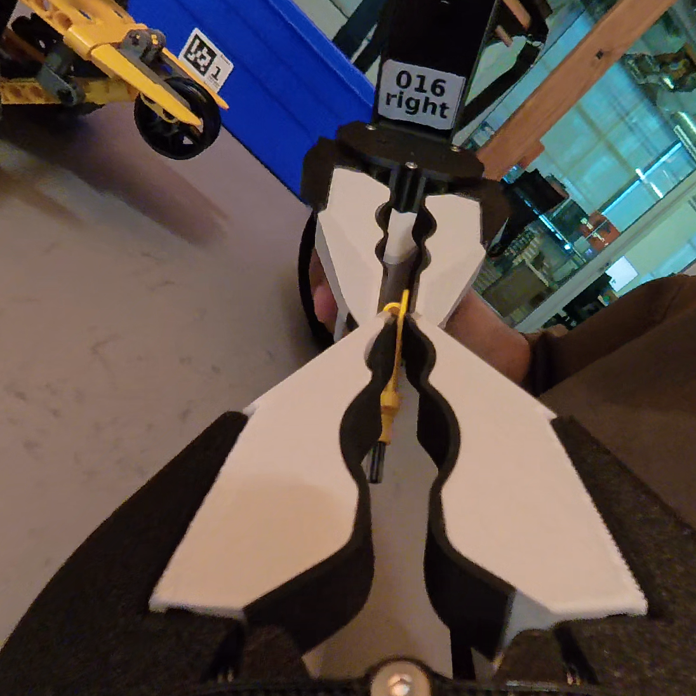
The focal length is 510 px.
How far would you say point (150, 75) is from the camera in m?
0.216

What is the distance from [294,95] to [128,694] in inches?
17.97

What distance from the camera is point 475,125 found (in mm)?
3801

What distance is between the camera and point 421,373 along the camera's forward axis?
0.410ft

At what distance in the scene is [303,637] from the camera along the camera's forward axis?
69 millimetres

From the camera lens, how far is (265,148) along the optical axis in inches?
18.45

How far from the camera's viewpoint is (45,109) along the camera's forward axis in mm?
294

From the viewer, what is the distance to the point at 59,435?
166mm

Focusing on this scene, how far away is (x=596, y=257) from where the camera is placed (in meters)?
3.756

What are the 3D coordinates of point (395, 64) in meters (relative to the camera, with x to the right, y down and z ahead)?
(0.025, -0.132, 0.244)

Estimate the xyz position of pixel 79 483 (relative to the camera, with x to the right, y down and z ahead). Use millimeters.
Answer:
(-76, 40, 159)

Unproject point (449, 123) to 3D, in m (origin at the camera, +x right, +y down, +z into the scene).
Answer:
(0.055, -0.115, 0.263)

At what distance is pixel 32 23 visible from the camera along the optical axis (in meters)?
0.234
